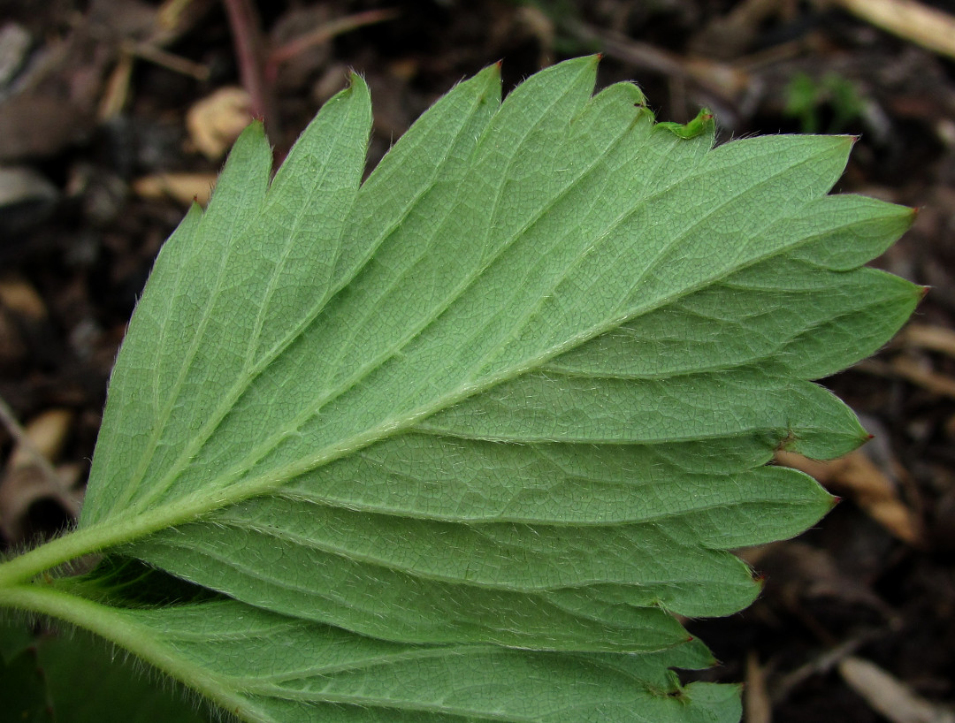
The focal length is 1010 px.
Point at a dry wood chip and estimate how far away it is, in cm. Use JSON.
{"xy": [862, 490], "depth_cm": 10.6}
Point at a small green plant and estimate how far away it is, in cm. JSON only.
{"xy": [822, 99], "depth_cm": 11.9}
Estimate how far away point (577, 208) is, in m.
0.07
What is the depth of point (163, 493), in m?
0.07
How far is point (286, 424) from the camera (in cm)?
7.3
